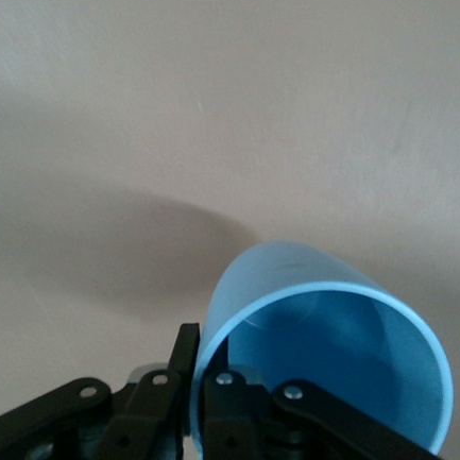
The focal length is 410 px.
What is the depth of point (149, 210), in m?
0.255
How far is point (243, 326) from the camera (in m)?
0.221
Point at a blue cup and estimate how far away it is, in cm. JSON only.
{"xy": [296, 313], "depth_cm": 22.2}
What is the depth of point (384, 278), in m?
0.272
